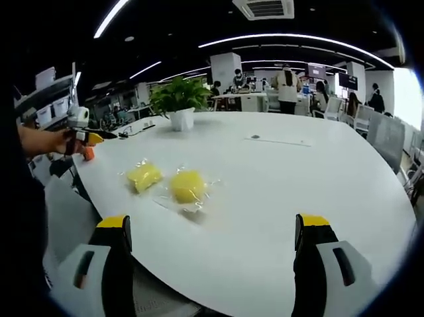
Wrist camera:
Kindly provide the distance between pixel [182, 217] and the potted plant near [180, 105].

64 cm

How far into the scene is the potted plant near [180, 105], counting from the camera?

74 cm

Pixel [182, 217] is how far from the camera?

27 cm

Checking: how far is pixel [233, 252] from my camera right now?

19 cm

distance camera pixel [143, 255]

18 cm

distance from pixel [190, 140] to pixel [233, 252]?

54 cm

Pixel [228, 50] — depth?

440 cm

